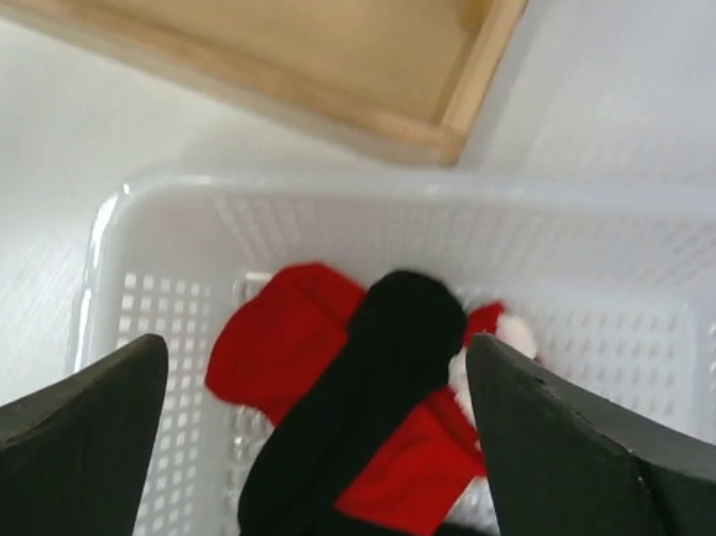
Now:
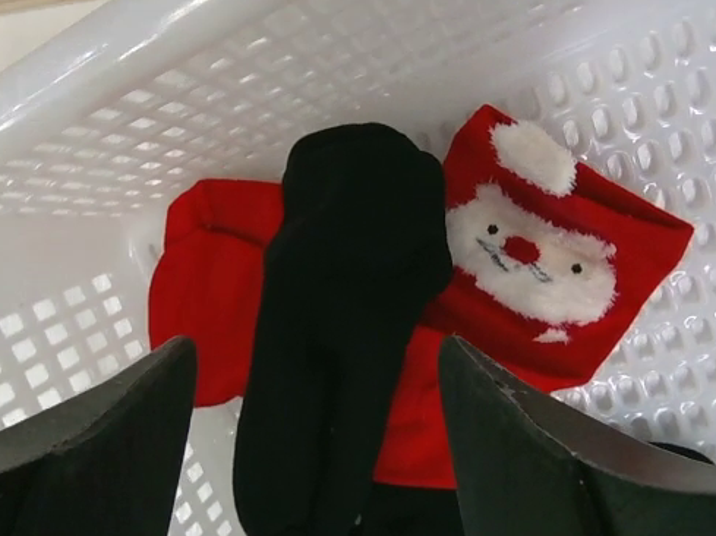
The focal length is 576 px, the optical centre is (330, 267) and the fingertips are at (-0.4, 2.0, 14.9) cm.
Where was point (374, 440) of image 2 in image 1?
[356, 469]
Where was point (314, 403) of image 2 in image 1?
[335, 427]
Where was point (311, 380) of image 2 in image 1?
[341, 410]
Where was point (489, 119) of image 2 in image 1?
[500, 308]
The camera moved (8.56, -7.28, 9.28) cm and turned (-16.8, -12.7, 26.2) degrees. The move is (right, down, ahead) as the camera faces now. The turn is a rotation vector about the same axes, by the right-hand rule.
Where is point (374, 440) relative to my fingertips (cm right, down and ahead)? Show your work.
In image 1: (356, 469)
Lens distortion: small
Corrected for the turn = (356, 469) rotated by (16.8, 12.7, -26.2) degrees = (529, 242)
Shift in y = 242 − 440 = -198 px
Pixels from centre = 242 − 267 = -25 px
Depth = (focal length × move down − pixels from centre × move ahead) ÷ shift = (576 × (-7.28) − (-25) × 9.28) ÷ (-198) = (-4193.28 − (-232)) ÷ (-198) = -3961.28 ÷ (-198) = 20.0 cm
Right of the camera = (x − centre x) × depth ÷ focal length = (374 − 330) × 20.0 ÷ 576 = 1.5 cm
Down from the camera = (y − centre y) × depth ÷ focal length = (440 − 267) × 20.0 ÷ 576 = 6.0 cm
Offset = (right, down, depth) − fingertips = (1.5, 6.0, 20.0) − (-0.4, 2.0, 14.9) = (1.9, 4.0, 5.1) cm
Between the fingers? no
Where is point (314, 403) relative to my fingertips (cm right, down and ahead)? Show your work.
In image 1: (335, 427)
Lens distortion: small
Corrected for the turn = (335, 427) rotated by (16.8, 12.7, -26.2) degrees = (492, 214)
Shift in y = 214 − 403 = -189 px
Pixels from centre = 214 − 267 = -53 px
Depth = (focal length × move down − pixels from centre × move ahead) ÷ shift = (576 × (-7.28) − (-53) × 9.28) ÷ (-189) = (-4193.28 − (-491.84)) ÷ (-189) = -3701.44 ÷ (-189) = 19.6 cm
Right of the camera = (x − centre x) × depth ÷ focal length = (314 − 330) × 19.6 ÷ 576 = -0.5 cm
Down from the camera = (y − centre y) × depth ÷ focal length = (403 − 267) × 19.6 ÷ 576 = 4.6 cm
Offset = (right, down, depth) − fingertips = (-0.5, 4.6, 19.6) − (-0.4, 2.0, 14.9) = (-0.1, 2.6, 4.7) cm
Between the fingers? no
